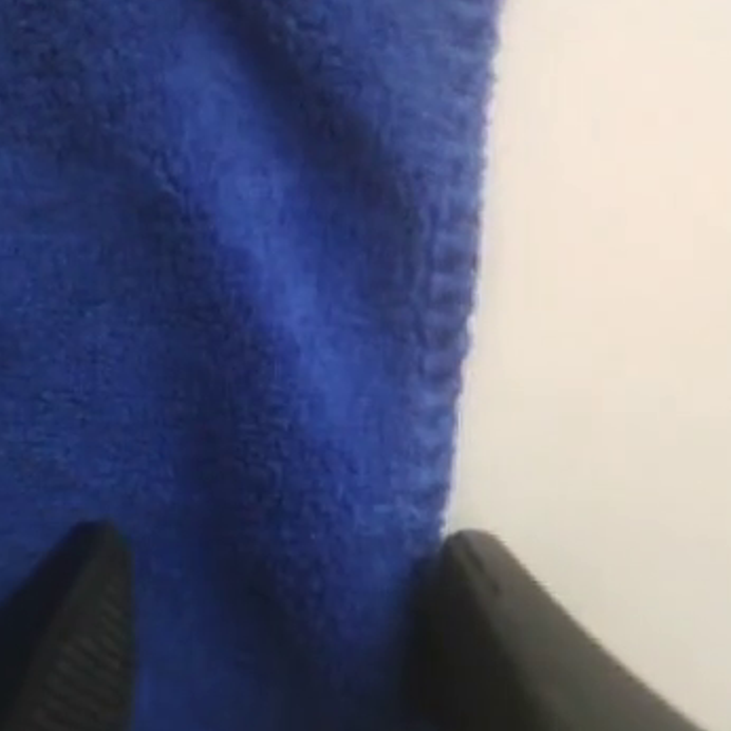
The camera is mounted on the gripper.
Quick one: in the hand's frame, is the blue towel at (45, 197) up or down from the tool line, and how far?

Up: 0.045 meters

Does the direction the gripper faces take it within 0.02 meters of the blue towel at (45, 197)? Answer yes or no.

No

